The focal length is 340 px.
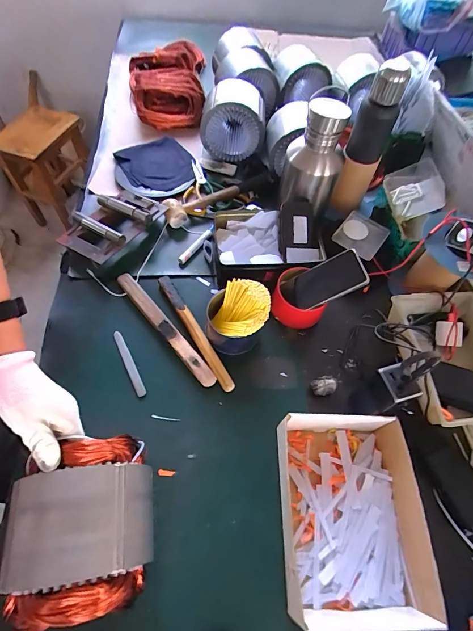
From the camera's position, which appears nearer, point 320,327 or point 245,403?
point 245,403

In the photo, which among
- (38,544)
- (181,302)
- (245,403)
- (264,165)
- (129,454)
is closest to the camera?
(38,544)

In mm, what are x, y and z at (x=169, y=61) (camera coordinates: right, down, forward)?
(-206, -787, 1043)

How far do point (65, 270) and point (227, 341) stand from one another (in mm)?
365

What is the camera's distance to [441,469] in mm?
531

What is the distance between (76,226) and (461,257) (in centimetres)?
74.6

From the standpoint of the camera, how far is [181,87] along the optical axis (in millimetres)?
937

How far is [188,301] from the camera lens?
2.196ft

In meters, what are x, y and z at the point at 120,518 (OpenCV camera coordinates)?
(-0.121, 0.212, 0.351)

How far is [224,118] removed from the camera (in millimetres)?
799

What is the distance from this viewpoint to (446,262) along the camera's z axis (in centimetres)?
61.2

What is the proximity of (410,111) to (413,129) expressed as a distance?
0.053m

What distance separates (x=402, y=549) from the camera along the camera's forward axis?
47.1cm

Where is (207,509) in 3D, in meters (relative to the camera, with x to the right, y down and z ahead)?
(-0.042, 0.279, 0.484)

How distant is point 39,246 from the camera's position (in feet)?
5.438

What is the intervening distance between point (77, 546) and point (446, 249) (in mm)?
699

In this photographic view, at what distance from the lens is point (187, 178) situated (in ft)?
2.713

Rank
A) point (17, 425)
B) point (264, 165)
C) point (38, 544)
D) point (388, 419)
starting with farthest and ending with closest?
point (264, 165) > point (388, 419) > point (17, 425) > point (38, 544)

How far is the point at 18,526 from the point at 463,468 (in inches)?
23.99

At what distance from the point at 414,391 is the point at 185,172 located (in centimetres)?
69.6

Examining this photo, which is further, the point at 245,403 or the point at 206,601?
the point at 245,403

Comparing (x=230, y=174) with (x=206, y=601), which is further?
(x=230, y=174)

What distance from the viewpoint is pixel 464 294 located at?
26.34 inches
